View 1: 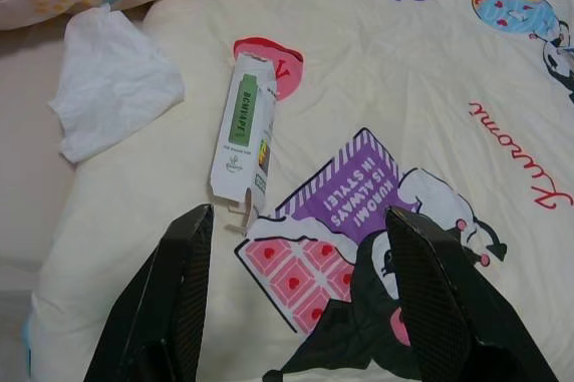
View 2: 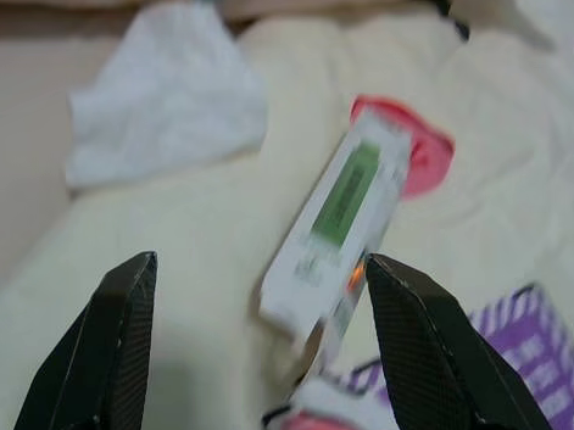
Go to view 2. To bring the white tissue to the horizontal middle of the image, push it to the right.
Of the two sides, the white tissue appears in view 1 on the left.
